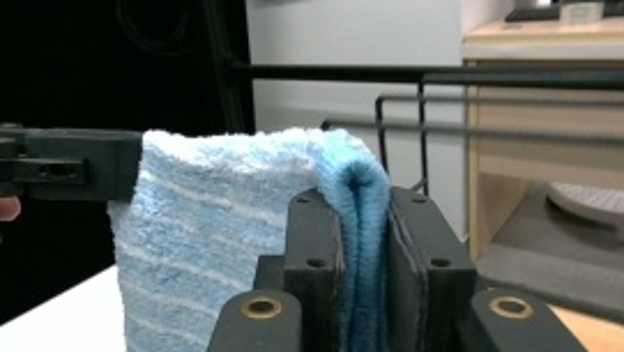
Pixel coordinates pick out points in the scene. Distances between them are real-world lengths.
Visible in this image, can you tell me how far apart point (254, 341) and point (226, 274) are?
0.338ft

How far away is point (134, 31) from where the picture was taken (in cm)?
150.8

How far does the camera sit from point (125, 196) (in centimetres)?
18.5

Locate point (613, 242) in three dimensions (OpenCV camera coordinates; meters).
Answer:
(1.003, 0.223, 1.640)

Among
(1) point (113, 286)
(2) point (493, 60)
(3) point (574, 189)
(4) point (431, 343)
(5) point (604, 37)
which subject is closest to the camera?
(4) point (431, 343)

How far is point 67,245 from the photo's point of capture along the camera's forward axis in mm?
1490

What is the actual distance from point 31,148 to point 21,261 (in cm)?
142.3

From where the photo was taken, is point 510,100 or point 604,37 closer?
point 604,37

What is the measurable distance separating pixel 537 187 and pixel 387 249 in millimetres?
2168

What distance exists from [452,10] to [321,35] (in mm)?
454

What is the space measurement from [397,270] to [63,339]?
55.9 centimetres

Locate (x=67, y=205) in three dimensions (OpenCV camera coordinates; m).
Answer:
(-0.722, 0.089, 1.472)

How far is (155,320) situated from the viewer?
6.88 inches

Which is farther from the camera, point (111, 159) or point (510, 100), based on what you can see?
point (510, 100)

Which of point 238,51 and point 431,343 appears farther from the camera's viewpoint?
point 238,51

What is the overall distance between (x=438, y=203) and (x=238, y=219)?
1.552 m

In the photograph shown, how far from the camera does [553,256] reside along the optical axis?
1614 millimetres

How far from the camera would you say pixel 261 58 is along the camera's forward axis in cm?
185.7

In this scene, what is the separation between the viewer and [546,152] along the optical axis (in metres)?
1.413

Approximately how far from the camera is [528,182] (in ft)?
6.751

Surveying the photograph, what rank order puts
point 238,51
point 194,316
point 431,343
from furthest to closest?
1. point 238,51
2. point 194,316
3. point 431,343

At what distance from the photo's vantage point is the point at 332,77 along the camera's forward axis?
1365 mm

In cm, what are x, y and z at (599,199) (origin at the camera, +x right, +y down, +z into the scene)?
(100.4, 8.1, 172.8)
